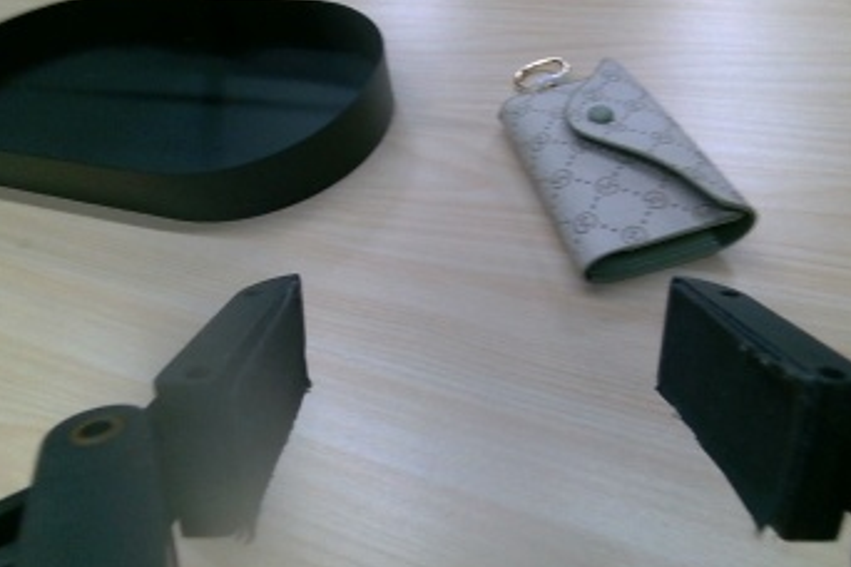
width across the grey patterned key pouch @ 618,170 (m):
0.06
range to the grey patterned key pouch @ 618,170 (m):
0.21
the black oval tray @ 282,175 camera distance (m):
0.24
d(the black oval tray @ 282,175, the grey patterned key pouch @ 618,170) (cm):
14
